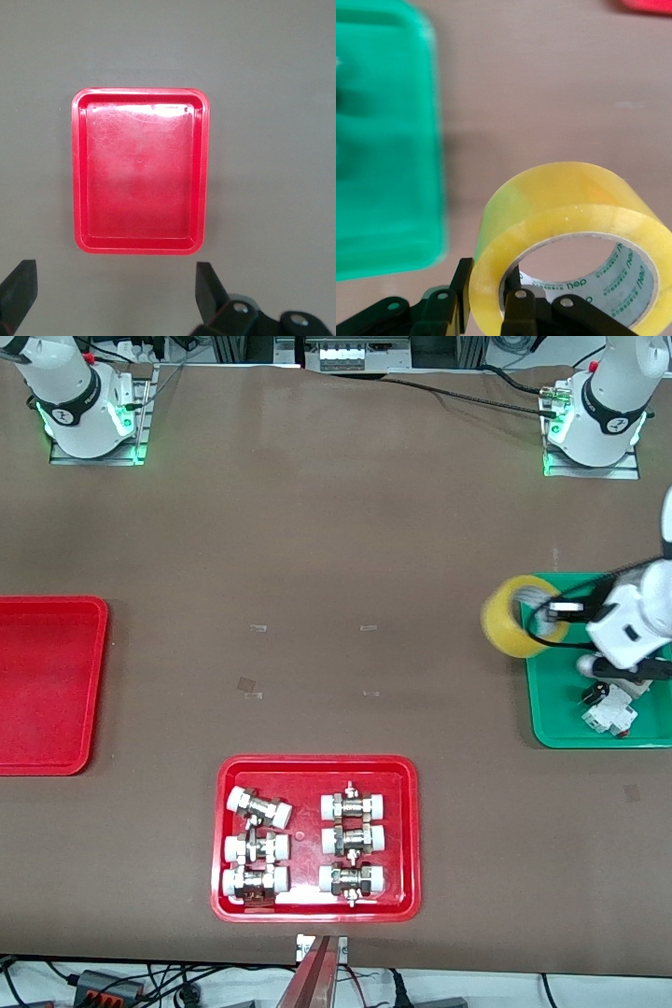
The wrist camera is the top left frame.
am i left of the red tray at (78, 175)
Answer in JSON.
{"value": false}
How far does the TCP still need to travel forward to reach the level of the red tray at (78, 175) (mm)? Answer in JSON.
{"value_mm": 377}
